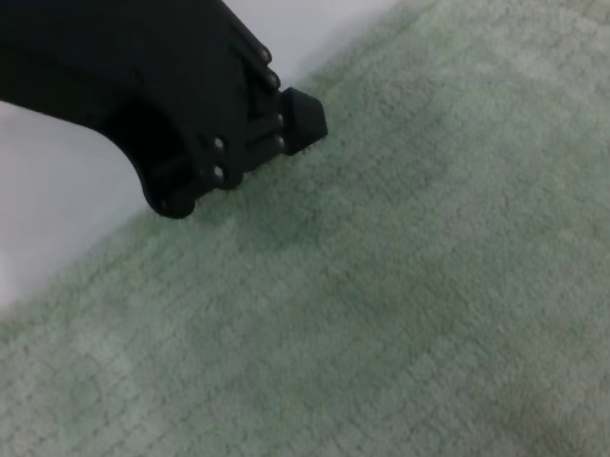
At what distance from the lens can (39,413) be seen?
25.2 centimetres

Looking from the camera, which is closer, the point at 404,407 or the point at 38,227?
the point at 404,407

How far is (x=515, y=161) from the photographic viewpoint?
0.280 m

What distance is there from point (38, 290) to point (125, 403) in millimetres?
57

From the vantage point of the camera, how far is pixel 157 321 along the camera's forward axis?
0.864 ft

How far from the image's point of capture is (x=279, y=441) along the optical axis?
0.240m

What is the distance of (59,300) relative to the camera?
0.889 ft

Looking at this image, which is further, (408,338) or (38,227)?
(38,227)

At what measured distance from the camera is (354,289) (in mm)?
262

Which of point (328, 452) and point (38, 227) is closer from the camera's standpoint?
point (328, 452)

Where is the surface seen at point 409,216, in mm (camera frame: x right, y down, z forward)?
(38, -5, 273)

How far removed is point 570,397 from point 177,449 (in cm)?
12.7

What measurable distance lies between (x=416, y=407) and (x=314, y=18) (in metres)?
0.173

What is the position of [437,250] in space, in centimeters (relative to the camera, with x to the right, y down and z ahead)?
(4.7, 0.8, 26.5)

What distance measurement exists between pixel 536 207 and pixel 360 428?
102mm

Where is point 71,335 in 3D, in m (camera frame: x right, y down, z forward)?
(-0.084, 0.038, 0.264)

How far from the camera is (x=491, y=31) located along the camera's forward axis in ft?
1.015

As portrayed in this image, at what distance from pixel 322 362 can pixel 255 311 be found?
0.030 meters

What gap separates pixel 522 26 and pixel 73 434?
0.770ft

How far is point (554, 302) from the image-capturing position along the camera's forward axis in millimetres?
252

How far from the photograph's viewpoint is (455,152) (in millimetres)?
284
